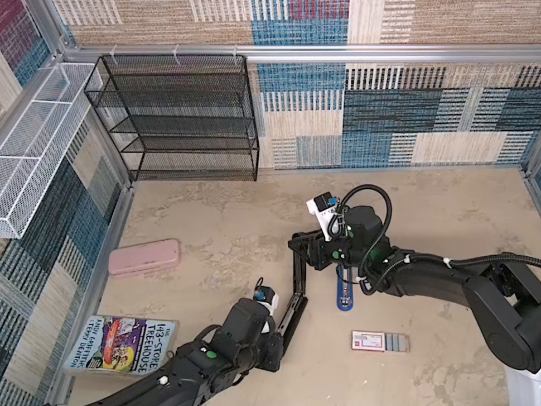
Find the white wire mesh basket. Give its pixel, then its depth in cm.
(11, 189), 73.2 cm
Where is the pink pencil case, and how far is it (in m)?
(163, 253), 1.030 m
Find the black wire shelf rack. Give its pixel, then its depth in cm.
(174, 118), 113.3 cm
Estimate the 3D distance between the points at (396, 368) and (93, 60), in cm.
92.3
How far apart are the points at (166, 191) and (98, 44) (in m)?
0.41
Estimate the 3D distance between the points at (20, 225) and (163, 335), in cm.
35.6
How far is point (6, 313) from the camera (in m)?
0.78
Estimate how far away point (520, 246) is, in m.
1.08
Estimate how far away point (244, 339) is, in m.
0.68
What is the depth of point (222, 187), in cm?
120.6
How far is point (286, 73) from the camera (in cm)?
104.3
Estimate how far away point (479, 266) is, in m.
0.59
